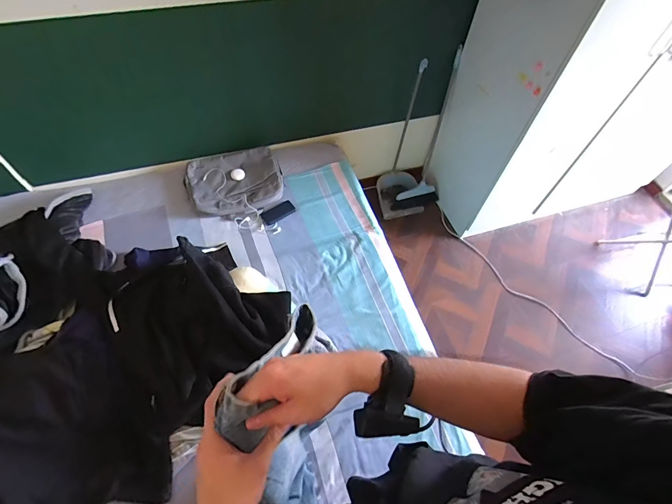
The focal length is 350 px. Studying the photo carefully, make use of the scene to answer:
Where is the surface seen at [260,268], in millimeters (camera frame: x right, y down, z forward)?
(-279, 60, 1303)

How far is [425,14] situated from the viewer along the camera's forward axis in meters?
1.53

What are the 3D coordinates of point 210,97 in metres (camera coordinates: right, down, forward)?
(-0.544, -0.672, 1.538)

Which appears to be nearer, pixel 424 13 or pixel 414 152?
pixel 424 13

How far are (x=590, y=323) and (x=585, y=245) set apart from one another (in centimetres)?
39.7

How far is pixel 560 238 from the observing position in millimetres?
1776

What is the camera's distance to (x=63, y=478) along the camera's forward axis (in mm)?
877

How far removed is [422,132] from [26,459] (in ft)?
6.20

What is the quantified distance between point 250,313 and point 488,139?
137.1cm

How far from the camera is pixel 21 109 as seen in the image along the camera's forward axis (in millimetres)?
1312

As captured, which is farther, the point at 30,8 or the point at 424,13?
the point at 424,13

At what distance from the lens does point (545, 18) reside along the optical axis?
118.1 cm

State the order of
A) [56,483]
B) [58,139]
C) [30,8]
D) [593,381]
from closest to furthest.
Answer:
[593,381] < [56,483] < [30,8] < [58,139]

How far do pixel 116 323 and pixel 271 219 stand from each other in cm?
64.9

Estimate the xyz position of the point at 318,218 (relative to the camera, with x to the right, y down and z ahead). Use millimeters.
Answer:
(-70, -138, 1439)

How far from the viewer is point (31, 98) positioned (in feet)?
4.32

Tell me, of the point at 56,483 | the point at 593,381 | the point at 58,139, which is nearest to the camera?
the point at 593,381

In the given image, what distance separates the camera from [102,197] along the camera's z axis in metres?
1.42

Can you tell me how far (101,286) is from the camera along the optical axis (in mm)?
1123

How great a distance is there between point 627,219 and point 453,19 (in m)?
1.26

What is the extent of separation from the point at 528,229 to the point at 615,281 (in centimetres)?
47.7

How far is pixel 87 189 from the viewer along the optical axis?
1437 millimetres

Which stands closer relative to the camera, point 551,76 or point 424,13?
point 551,76
